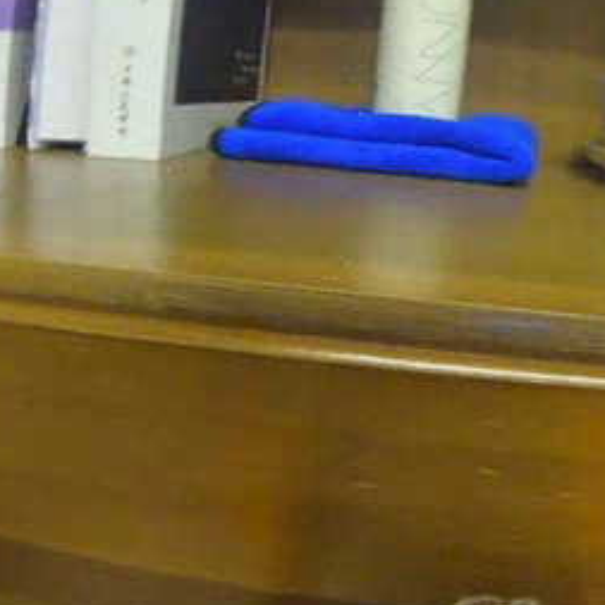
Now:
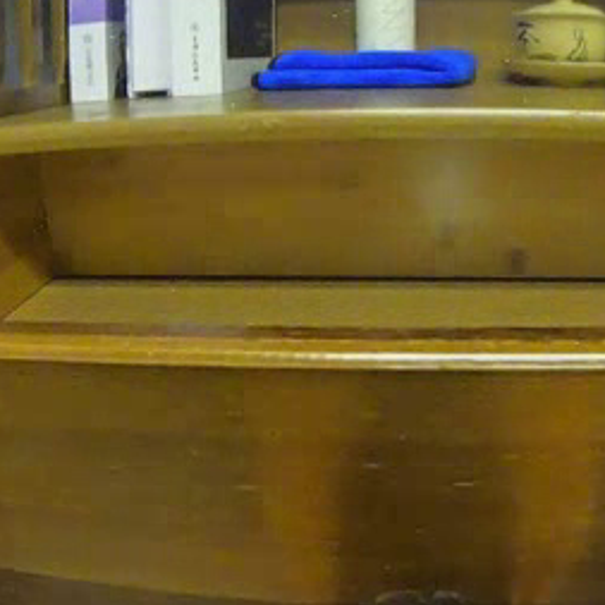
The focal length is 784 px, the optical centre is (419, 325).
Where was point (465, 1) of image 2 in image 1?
[533, 50]
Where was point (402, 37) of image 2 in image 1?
[443, 93]
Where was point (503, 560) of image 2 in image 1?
moved
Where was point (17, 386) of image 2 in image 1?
moved
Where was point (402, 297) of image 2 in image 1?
hidden
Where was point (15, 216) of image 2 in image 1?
out of view
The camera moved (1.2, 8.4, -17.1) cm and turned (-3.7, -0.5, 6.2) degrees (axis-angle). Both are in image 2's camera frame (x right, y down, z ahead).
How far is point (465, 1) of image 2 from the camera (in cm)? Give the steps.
Same point in image 1: (533, 50)
Lens distortion: too large to triangulate
Depth by eye ~ 59.9 cm
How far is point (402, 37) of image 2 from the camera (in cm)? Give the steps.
Same point in image 1: (443, 93)
Lens distortion: too large to triangulate
Depth by eye ~ 51.8 cm
